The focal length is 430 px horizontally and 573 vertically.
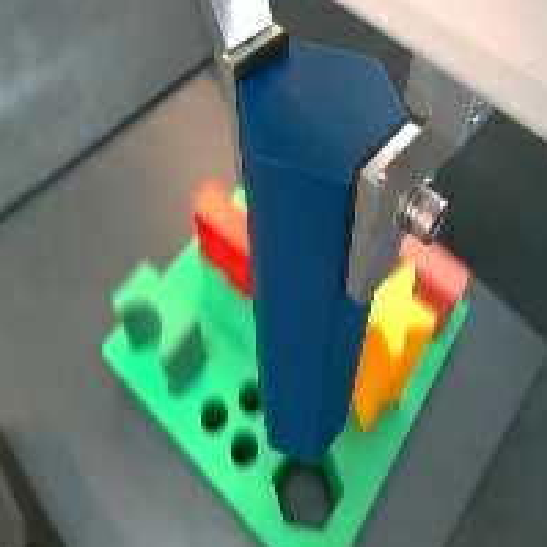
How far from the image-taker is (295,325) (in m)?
0.151

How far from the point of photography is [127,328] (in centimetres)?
33.8

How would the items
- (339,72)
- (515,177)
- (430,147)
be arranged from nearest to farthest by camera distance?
(430,147) < (339,72) < (515,177)

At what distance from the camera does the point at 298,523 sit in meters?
0.345

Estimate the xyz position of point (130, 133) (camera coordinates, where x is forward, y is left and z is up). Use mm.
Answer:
(541, 175, 129)

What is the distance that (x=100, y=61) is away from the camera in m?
0.531

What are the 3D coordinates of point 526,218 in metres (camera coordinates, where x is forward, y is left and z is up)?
(0.389, -0.236, 0.039)

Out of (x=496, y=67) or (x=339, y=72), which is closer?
(x=496, y=67)

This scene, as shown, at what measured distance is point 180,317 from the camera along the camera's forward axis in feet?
1.039

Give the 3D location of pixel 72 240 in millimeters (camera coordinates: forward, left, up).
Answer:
(473, 217, 26)

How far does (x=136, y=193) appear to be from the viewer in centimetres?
50.0

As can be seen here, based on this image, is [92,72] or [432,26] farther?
[92,72]

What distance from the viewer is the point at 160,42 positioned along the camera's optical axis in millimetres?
567

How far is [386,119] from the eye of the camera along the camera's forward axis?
4.97 inches

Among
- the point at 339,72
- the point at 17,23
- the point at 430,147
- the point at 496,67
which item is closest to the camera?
the point at 496,67

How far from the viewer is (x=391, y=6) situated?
0.080 meters

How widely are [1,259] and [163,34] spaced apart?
11.22 inches

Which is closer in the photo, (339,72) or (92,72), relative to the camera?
(339,72)

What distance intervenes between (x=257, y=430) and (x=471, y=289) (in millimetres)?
261

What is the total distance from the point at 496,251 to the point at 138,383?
35.3cm

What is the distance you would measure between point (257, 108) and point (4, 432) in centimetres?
37.3

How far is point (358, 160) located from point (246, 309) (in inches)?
10.67
